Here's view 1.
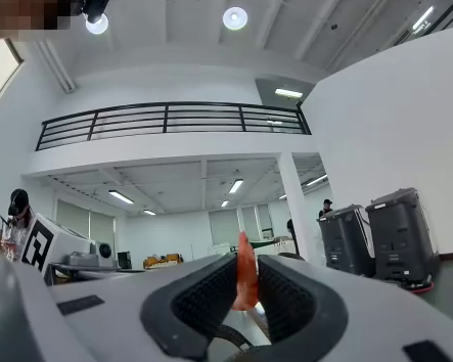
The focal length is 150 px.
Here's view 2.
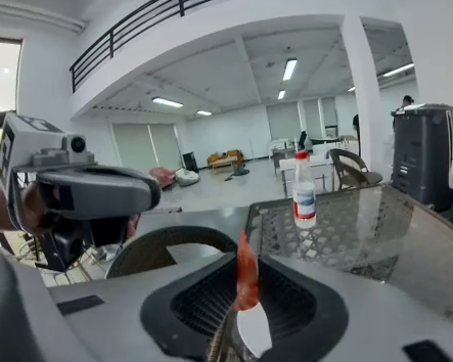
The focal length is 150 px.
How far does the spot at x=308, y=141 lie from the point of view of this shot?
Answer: About 18 feet.
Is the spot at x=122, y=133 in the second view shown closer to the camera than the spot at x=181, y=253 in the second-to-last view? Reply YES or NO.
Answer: YES.
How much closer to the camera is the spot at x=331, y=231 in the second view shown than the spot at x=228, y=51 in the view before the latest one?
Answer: 10 feet.
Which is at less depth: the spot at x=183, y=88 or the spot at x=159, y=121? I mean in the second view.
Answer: The spot at x=183, y=88.
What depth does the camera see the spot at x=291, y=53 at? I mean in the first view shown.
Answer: About 13 feet.
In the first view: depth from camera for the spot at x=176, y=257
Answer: About 18 feet.
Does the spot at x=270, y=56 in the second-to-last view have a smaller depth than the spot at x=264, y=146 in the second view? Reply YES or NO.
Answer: YES.
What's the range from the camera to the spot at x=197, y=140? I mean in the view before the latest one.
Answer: About 8 feet.
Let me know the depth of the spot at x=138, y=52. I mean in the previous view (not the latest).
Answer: About 10 feet.
